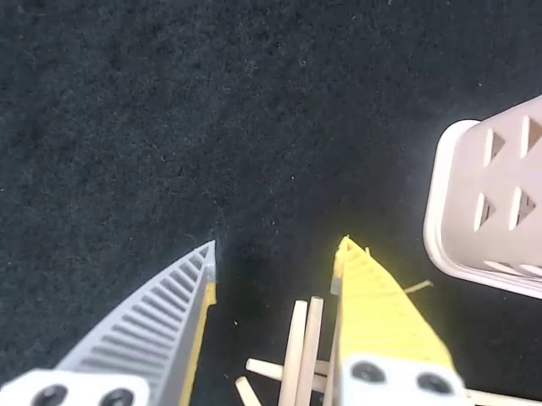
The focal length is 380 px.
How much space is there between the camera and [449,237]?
15.0cm

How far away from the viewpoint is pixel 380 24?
175mm

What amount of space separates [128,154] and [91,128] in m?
0.016

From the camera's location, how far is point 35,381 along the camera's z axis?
72 mm

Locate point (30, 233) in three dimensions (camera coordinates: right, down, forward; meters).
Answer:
(-0.080, 0.012, 0.135)

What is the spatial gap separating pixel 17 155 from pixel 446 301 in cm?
17.8

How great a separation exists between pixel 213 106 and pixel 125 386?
4.30 inches

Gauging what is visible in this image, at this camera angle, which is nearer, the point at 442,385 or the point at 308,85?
the point at 442,385

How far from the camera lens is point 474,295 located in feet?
0.552

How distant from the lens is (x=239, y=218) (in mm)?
151

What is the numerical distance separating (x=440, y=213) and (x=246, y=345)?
3.70 inches

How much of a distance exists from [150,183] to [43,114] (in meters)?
0.045

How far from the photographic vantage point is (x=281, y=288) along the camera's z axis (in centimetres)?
15.1

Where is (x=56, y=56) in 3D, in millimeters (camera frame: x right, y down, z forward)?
(-76, -53, 144)

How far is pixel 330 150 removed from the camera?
16.3cm

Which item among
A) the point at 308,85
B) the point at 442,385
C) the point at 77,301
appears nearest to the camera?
the point at 442,385

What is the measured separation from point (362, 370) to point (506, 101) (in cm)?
16.5

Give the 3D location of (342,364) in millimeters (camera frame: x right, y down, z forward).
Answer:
(16, 34, 78)

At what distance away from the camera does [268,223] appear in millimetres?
153

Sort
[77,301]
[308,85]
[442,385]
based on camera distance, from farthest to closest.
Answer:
1. [308,85]
2. [77,301]
3. [442,385]

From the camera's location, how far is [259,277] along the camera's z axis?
150 mm

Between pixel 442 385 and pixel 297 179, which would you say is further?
pixel 297 179

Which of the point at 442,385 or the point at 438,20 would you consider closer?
the point at 442,385
